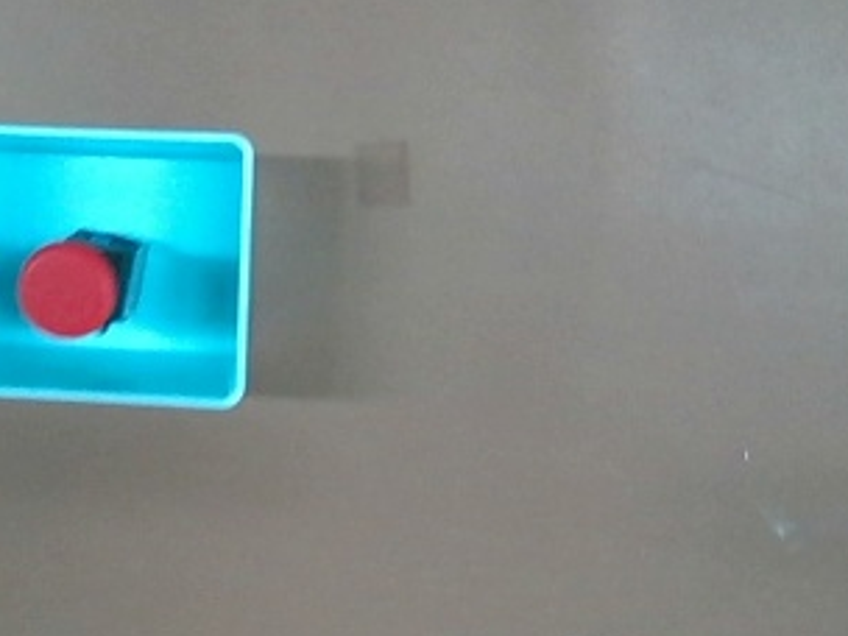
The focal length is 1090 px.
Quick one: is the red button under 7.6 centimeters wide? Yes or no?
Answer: yes
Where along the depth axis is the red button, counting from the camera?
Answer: approx. 42.5 centimeters
